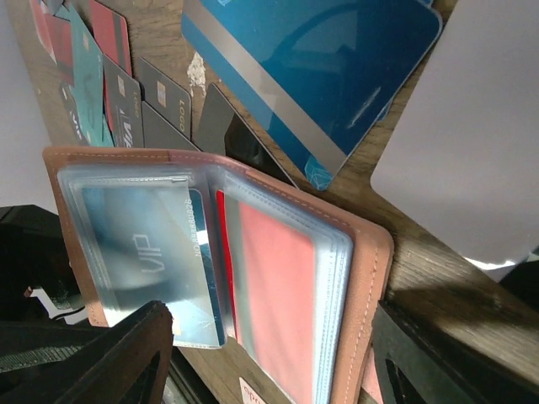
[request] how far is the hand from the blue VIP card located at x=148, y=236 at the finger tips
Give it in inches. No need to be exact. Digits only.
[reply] 3
